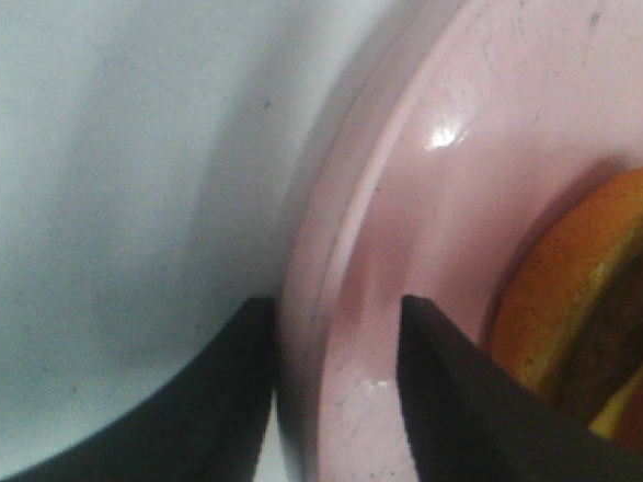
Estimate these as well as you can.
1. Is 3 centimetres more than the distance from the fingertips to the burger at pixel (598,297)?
no
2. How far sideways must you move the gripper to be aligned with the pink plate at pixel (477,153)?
3.6 centimetres to the right
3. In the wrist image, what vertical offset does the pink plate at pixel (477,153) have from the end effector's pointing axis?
3.4 centimetres up
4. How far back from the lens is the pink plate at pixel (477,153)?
approximately 13.5 centimetres
